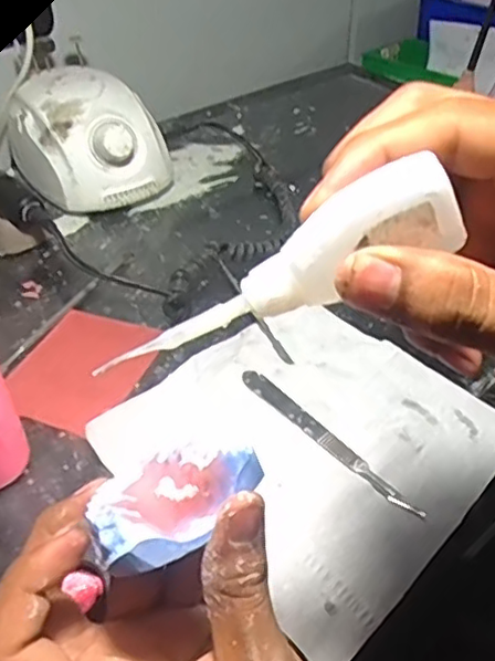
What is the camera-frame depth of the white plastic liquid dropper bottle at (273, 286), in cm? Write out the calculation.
Opposite edges: (92, 373), (461, 213)
True size parallel to the image plane ≈ 11.5 cm
Size in the image = √((461 - 92)² + (373 - 213)²) = 402 px
Focal length ≈ 660 px
Distance from the camera = focal length × true size / size in the image = 660 × 11.5 / 402 = 18.9 cm
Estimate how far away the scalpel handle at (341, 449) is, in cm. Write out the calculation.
Opposite edges: (242, 372), (423, 518)
True size parallel to the image plane ≈ 13.3 cm
Size in the image = √((423 - 242)² + (518 - 372)²) = 233 px
Distance from the camera = focal length × true size / size in the image = 660 × 13.3 / 233 = 37.7 cm
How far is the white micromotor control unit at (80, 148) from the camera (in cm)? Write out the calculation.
Opposite edges: (7, 142), (165, 142)
True size parallel to the image plane ≈ 13.3 cm
Size in the image = 165 - 7 = 158 px
Distance from the camera = focal length × true size / size in the image = 660 × 13.3 / 158 = 55.6 cm
